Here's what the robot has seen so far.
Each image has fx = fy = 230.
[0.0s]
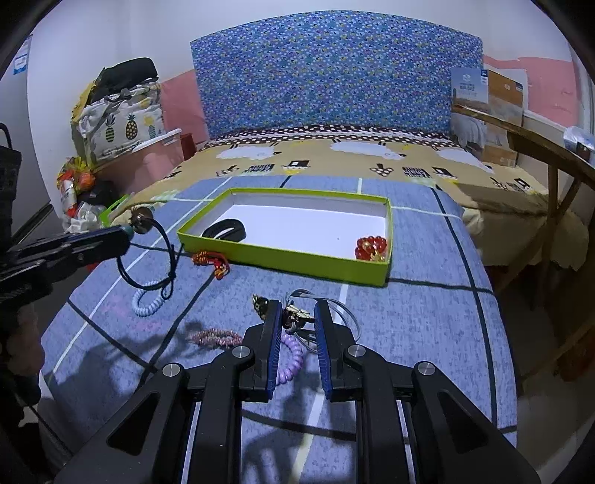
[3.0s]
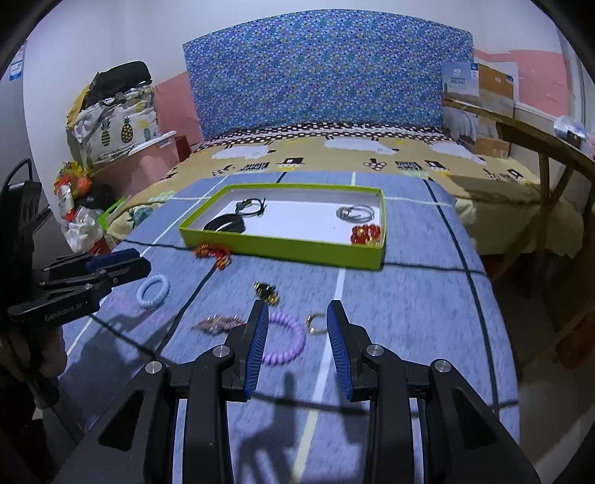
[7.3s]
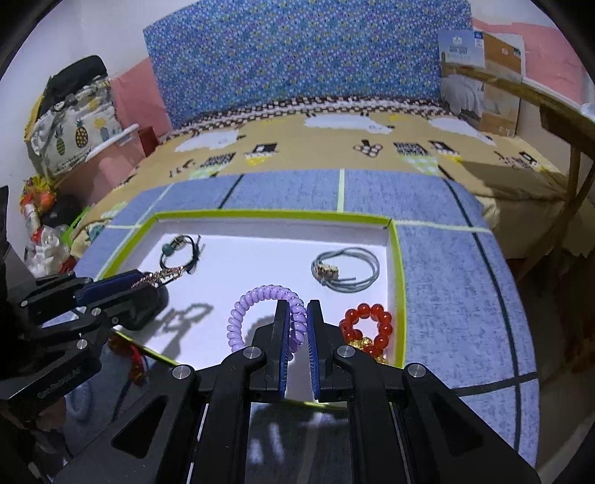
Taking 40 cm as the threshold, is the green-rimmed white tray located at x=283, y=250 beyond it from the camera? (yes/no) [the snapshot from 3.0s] no
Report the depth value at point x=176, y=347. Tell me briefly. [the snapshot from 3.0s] Close to 18.7 cm.
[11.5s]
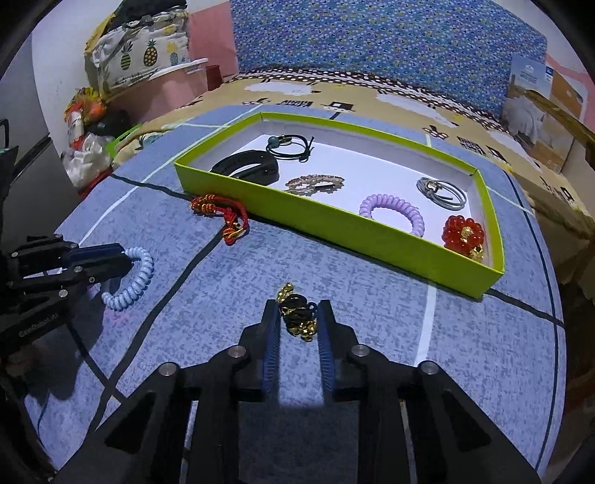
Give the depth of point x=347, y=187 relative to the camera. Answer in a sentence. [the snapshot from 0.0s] That's 42.5 cm.
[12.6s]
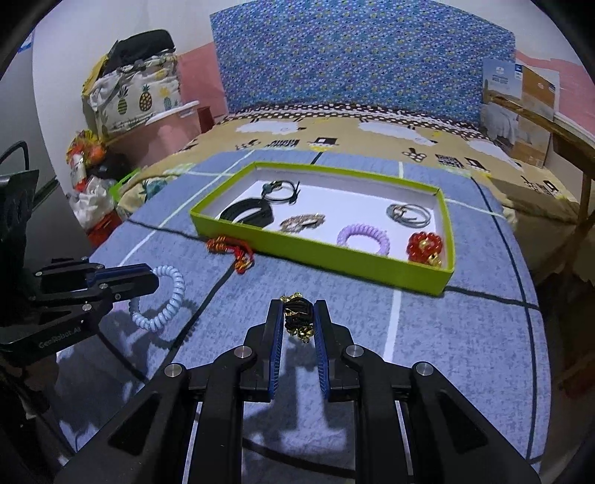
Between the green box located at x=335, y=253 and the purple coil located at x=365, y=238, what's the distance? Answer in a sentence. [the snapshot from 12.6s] It's about 6.0 cm.
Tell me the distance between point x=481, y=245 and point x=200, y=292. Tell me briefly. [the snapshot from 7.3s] Roughly 28.6 cm.
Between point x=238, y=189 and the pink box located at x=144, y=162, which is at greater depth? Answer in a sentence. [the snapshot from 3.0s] The pink box located at x=144, y=162 is the more distant one.
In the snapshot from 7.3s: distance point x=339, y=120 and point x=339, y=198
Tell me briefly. roughly 69.0 cm
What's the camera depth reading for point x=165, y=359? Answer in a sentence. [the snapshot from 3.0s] The depth is 17.5 cm.
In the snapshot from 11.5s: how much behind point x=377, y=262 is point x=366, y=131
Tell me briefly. 7.9 cm, approximately.
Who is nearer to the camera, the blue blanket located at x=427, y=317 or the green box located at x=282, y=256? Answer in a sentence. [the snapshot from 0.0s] The blue blanket is closest.
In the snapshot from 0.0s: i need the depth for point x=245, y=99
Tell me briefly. Depth: 125.0 cm.
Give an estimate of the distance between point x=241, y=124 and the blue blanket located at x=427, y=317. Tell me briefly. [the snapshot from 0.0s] Roughly 157.3 cm in a straight line.
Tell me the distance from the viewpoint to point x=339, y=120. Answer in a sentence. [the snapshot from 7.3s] Point x=339, y=120 sits about 78.0 cm away.
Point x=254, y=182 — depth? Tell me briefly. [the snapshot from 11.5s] Close to 19.1 cm.
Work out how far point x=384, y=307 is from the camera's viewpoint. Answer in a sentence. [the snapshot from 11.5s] Point x=384, y=307 sits about 12.7 cm away.
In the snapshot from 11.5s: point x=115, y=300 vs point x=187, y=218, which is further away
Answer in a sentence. That would be point x=187, y=218.
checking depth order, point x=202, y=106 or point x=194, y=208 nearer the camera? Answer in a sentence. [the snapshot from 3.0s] Point x=194, y=208 is the nearer one.
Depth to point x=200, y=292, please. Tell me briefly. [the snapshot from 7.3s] 19.4 cm.
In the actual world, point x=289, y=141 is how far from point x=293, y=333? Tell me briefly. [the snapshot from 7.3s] Somewhere around 63.9 cm.
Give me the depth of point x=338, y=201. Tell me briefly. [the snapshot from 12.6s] Depth: 28.9 cm.
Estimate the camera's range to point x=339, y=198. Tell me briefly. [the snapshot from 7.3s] Estimated at 26.5 cm.
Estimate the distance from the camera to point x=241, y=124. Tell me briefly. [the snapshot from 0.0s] Close to 136.3 cm.
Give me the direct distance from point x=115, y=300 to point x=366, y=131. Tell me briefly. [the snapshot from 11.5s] ~28.6 cm
